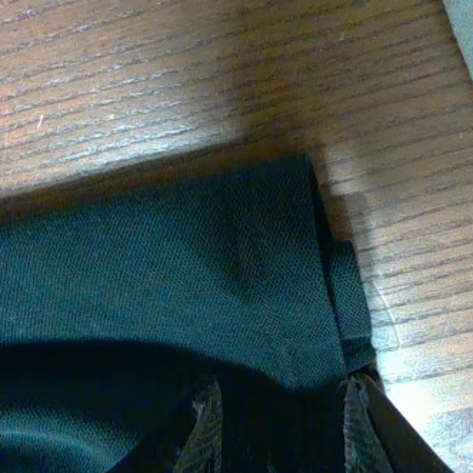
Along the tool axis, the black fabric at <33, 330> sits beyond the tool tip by 3.9 cm.
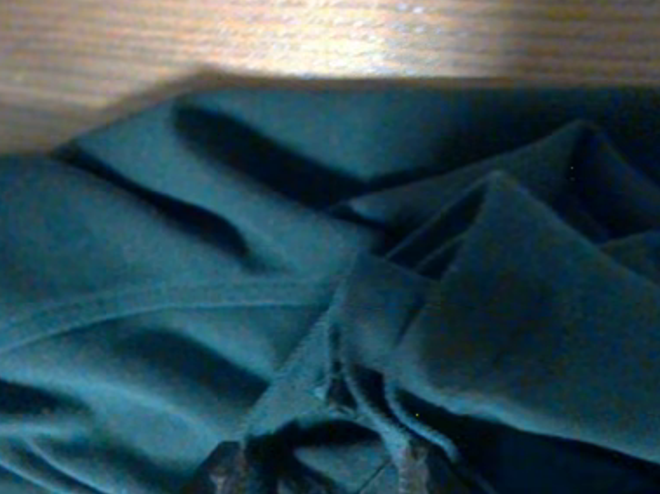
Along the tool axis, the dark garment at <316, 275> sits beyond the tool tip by 6.3 cm.
